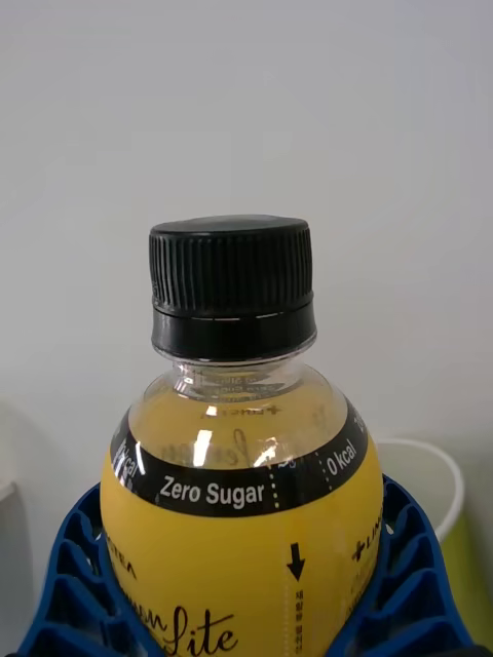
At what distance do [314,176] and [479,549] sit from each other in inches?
15.72

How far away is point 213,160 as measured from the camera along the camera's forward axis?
0.402 m

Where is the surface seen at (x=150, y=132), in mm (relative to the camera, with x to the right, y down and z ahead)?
(-100, -208, 424)

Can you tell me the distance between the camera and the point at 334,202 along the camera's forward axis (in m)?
0.363

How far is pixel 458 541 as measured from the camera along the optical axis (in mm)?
281

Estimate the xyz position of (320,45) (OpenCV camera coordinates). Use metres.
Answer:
(0.064, -0.239, 0.335)

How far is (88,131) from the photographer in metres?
0.455

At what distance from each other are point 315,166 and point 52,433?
572mm

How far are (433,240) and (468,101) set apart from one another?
0.105 meters

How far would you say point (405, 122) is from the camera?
32.4 cm

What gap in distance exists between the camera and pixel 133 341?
0.517 metres

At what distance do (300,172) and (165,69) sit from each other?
0.176m

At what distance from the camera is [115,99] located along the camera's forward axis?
1.412 feet

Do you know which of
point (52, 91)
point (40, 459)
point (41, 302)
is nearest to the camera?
point (52, 91)

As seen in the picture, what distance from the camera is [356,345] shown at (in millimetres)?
390

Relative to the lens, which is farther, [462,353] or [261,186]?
[261,186]

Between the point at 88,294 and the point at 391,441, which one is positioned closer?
the point at 391,441

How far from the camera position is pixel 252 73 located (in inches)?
14.34

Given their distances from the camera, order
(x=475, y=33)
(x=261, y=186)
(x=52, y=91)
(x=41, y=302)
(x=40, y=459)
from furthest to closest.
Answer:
1. (x=40, y=459)
2. (x=41, y=302)
3. (x=52, y=91)
4. (x=261, y=186)
5. (x=475, y=33)

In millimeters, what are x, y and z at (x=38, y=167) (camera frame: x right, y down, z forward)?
(-258, -202, 499)

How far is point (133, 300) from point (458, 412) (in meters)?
0.375

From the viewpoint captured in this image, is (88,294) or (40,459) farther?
(40,459)

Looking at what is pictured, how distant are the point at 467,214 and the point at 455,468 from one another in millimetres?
201
